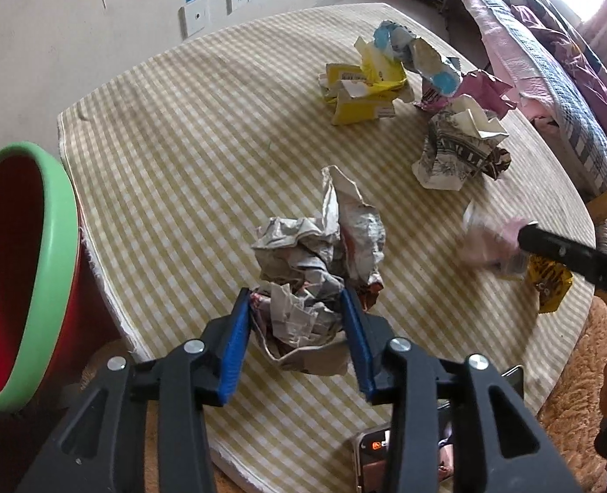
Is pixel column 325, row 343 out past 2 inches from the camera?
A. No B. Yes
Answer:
B
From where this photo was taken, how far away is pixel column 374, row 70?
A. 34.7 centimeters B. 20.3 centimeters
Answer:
B
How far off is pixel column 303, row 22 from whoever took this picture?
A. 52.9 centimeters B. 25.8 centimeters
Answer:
B
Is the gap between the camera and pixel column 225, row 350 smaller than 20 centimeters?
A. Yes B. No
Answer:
A
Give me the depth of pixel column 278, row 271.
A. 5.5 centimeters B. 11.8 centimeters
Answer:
B
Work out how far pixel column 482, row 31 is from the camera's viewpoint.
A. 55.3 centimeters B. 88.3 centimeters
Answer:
A
